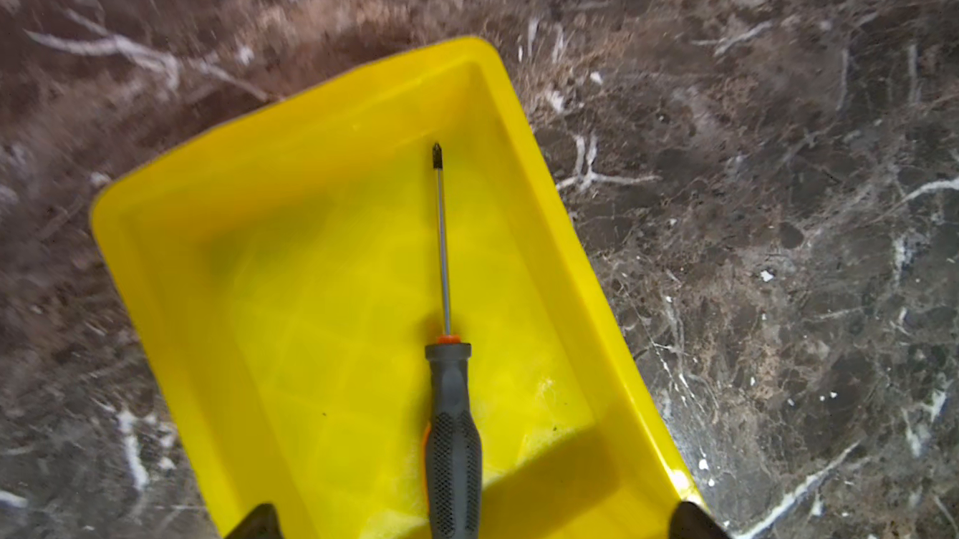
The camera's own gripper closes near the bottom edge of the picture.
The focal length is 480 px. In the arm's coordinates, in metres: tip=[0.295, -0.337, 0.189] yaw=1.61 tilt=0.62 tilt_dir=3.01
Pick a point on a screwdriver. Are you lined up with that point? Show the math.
Screwdriver: pixel (453, 434)
Spot straight below the gripper: (434, 412)
Error right in the image ≈ 0.009 m
Error up in the image ≈ -0.009 m
Image right, in the arm's axes = (cos(yaw), sin(yaw)) = (cos(1.61), sin(1.61)) = (-0.039, 0.999)
Image up, in the arm's axes = (-sin(yaw), cos(yaw)) = (-0.999, -0.039)
Move = error right × image right + error up × image up = 0.009 × (-0.039, 0.999) + (-0.009) × (-0.999, -0.039) = (0.009, 0.009) m
Goal = tip + move = (0.295, -0.337) + (0.009, 0.009) = (0.304, -0.328) m
Distance to move = √(0.009² + 0.009²) = 0.013 m
Lined up (within 0.02 m)? 0.013 < 0.02, so yes
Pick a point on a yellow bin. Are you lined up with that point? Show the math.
Yellow bin: pixel (172, 285)
Spot straight below the gripper: (434, 412)
Error right in the image ≈ -0.115 m
Error up in the image ≈ 0.057 m
Image right, in the arm's axes = (cos(yaw), sin(yaw)) = (cos(1.61), sin(1.61)) = (-0.039, 0.999)
Image up, in the arm's axes = (-sin(yaw), cos(yaw)) = (-0.999, -0.039)
Move = error right × image right + error up × image up = -0.115 × (-0.039, 0.999) + 0.057 × (-0.999, -0.039) = (-0.052, -0.117) m
Goal = tip + move = (0.295, -0.337) + (-0.052, -0.117) = (0.243, -0.454) m
Distance to move = √((-0.052)² + (-0.117)²) = 0.128 m
Lined up (within 0.02 m)? 0.128 ≥ 0.02, so no
